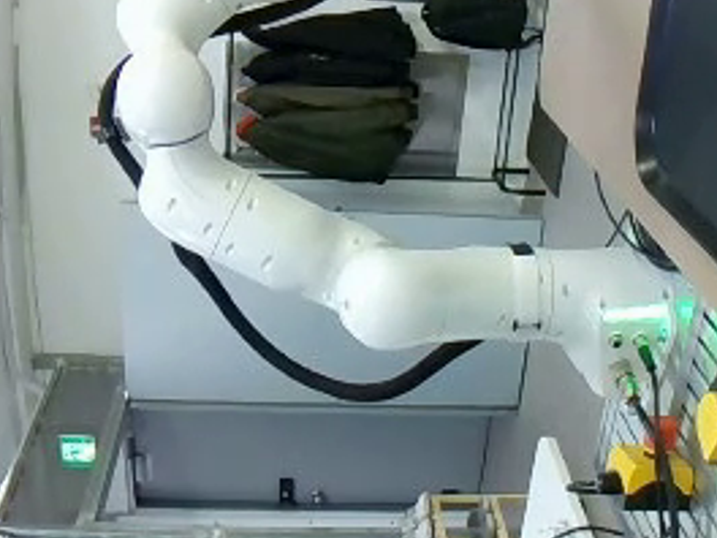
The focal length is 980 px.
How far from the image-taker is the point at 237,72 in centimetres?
430.1

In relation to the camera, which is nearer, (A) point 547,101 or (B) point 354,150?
(A) point 547,101

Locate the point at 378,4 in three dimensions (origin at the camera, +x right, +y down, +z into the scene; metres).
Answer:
(0.075, -1.174, 4.234)

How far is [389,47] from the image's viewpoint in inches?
161.72

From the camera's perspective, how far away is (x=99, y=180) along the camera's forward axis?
4499 millimetres

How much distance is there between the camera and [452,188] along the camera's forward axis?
4.509m

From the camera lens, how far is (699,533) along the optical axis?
0.996 meters

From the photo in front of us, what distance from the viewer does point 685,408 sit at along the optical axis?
1049 millimetres

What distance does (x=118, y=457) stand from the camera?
5.107 m

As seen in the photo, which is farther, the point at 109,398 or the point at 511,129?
the point at 109,398

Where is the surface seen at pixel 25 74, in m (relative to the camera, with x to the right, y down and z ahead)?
(-1.532, -0.879, 4.244)

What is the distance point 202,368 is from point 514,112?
191.2 cm

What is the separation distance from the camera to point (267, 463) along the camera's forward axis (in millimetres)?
5210

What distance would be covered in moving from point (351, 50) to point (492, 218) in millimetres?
1022

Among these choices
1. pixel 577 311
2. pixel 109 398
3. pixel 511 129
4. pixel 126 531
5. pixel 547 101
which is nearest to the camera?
pixel 577 311

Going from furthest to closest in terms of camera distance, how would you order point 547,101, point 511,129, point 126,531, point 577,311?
point 511,129
point 126,531
point 547,101
point 577,311

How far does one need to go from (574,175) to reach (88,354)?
2.575m

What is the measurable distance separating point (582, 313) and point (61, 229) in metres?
3.915

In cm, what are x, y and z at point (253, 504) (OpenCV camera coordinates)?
(-59.5, 129.2, 529.0)

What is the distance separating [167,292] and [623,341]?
359.8 centimetres

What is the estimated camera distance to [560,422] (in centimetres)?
414.1

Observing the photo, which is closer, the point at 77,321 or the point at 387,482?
the point at 77,321

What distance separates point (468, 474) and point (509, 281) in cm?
444.3
